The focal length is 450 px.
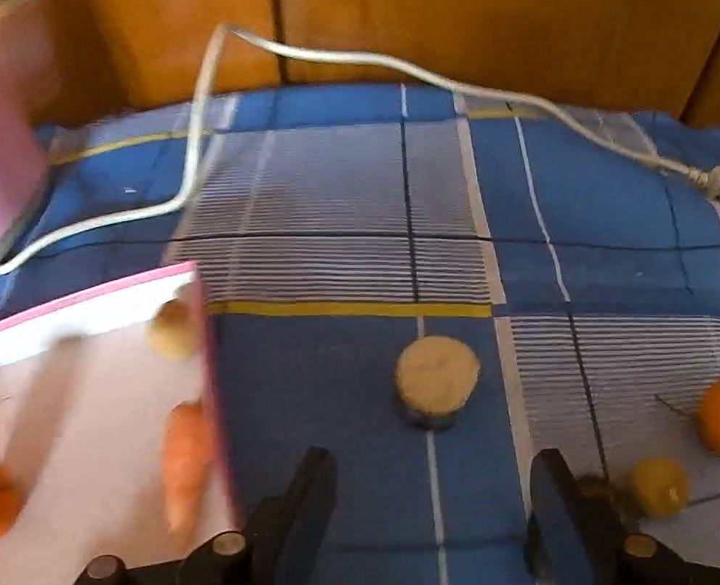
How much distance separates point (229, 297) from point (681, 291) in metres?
0.26

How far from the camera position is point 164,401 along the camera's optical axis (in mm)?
180

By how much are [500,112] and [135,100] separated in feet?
1.04

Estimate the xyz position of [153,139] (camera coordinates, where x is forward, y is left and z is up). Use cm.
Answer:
(30.3, 16.1, 11.8)

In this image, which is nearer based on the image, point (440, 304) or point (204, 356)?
point (204, 356)

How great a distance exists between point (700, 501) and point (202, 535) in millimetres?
218

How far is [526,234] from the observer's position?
0.24 m

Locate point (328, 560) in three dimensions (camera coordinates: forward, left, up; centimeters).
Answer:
(14.4, 1.5, -9.8)

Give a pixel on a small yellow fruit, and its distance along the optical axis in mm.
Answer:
(660, 487), 135 mm

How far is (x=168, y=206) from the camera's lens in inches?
9.89

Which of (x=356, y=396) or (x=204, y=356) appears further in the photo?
(x=356, y=396)

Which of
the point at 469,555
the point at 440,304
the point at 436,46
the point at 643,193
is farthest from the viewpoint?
the point at 436,46

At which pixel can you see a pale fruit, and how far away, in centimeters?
(172,331), 18.0 centimeters

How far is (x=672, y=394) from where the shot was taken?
0.590 ft

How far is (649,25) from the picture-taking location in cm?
27.4

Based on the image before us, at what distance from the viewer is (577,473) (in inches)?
6.34

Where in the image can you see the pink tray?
(73, 560)

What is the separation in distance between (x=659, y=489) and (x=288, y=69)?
0.38 meters

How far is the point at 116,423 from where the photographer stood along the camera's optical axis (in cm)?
17.4

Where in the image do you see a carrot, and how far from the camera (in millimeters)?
[187, 462], 150 millimeters

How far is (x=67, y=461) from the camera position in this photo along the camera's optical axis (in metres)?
0.16
